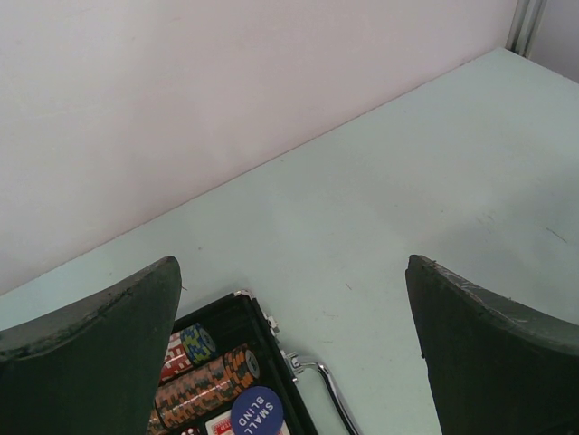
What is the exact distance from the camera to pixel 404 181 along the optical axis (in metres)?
0.511

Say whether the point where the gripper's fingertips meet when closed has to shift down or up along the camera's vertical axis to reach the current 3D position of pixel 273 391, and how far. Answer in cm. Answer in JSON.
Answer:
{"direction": "down", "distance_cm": 13.9}

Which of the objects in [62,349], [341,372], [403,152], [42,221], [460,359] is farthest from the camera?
[403,152]

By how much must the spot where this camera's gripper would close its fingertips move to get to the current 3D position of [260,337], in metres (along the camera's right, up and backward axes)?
(-0.029, -0.097, -0.224)

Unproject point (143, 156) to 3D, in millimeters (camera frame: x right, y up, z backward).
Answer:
(-181, 76, -486)

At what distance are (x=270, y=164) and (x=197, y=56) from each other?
0.609ft

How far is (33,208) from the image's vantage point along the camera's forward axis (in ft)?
1.516

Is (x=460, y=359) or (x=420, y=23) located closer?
(x=460, y=359)

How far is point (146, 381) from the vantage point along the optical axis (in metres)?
0.116

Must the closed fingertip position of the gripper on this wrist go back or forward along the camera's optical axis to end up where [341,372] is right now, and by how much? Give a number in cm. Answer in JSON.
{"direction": "forward", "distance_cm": 22.7}

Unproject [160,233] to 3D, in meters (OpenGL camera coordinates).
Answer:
(-0.173, -0.021, -0.526)

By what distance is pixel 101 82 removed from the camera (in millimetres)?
410

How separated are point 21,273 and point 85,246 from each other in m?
0.084

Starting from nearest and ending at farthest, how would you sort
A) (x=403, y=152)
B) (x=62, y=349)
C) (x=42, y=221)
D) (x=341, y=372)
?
(x=62, y=349) < (x=341, y=372) < (x=42, y=221) < (x=403, y=152)

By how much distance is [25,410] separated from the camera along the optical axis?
6.6 cm

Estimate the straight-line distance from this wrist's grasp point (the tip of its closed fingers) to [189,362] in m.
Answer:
0.269

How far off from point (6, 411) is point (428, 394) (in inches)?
14.22

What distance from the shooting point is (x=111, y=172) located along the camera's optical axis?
480mm

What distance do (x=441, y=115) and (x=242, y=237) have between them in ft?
1.144

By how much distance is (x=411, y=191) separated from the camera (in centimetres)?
49.9

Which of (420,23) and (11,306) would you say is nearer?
(11,306)

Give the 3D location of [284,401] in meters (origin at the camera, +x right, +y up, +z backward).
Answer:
(-0.004, -0.160, -0.336)

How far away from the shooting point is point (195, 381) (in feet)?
1.153

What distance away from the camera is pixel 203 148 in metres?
0.519

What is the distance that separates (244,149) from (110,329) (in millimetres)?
475

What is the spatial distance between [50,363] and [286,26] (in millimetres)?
470

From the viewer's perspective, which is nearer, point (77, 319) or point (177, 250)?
point (77, 319)
